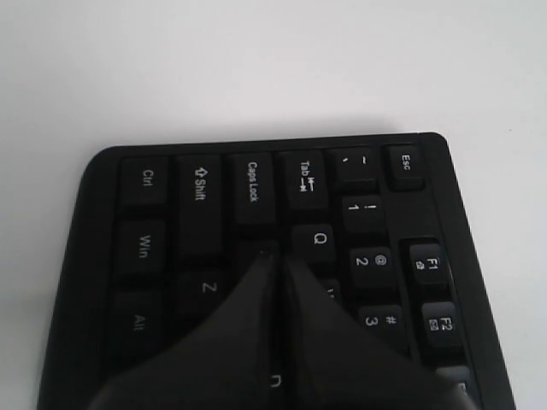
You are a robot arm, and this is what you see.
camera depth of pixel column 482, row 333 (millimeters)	136
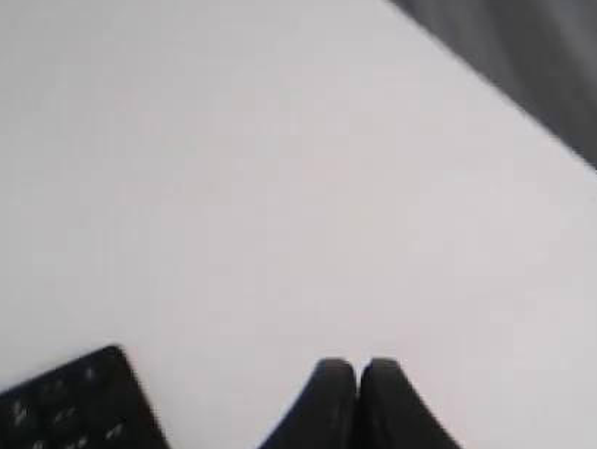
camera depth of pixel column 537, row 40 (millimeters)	1167
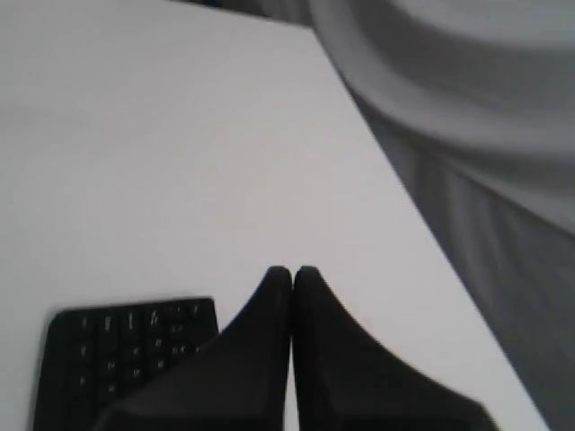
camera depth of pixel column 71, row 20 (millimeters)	723
